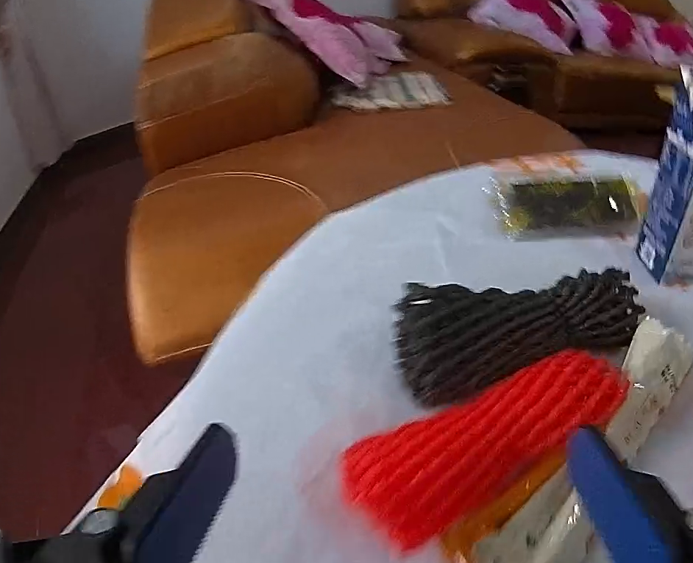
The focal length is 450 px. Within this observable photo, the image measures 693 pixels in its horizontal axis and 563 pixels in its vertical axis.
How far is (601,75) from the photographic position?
160.6cm

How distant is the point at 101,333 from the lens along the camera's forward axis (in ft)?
3.899

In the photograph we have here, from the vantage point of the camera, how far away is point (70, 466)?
2.783 feet

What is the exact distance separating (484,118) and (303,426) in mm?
1007

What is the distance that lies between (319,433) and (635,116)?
2278 mm

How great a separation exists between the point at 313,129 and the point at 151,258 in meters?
0.501

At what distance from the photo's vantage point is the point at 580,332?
178 mm

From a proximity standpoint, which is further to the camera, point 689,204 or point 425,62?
point 425,62

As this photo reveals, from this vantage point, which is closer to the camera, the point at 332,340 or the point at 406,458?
the point at 406,458

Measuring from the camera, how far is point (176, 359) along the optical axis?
2.223 feet

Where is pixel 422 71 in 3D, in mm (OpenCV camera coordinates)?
(239, -715, 1408)

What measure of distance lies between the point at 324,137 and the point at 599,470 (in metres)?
0.960

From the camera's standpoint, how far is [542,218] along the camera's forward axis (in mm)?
262

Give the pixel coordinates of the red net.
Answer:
[475, 442]

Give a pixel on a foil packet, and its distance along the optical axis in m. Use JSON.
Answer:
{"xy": [563, 203], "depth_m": 0.266}

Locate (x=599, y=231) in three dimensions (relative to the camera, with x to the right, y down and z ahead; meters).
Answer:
(0.165, -0.035, 0.266)

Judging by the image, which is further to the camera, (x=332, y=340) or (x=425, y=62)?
(x=425, y=62)

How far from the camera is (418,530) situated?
12.0 cm

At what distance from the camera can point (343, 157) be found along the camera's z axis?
34.60 inches
